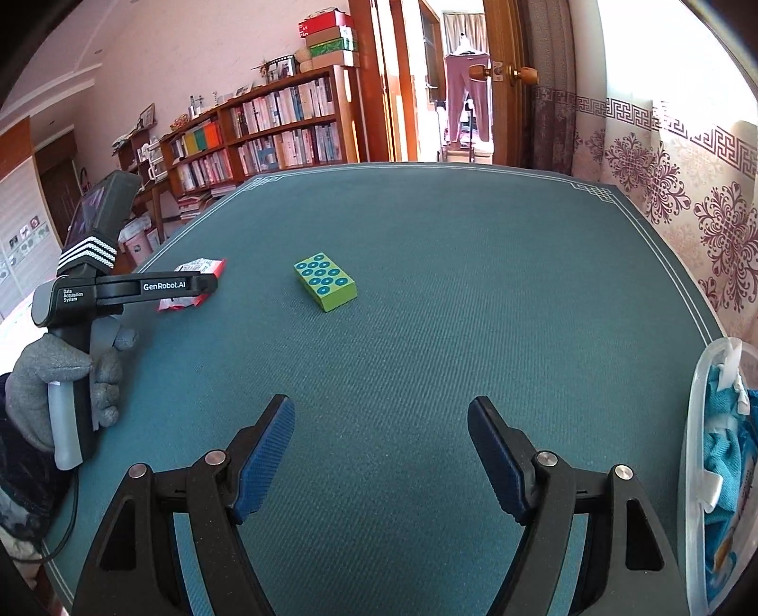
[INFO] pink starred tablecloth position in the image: Can't see any pink starred tablecloth.
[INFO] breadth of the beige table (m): Not in this picture.
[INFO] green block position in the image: (326,282)
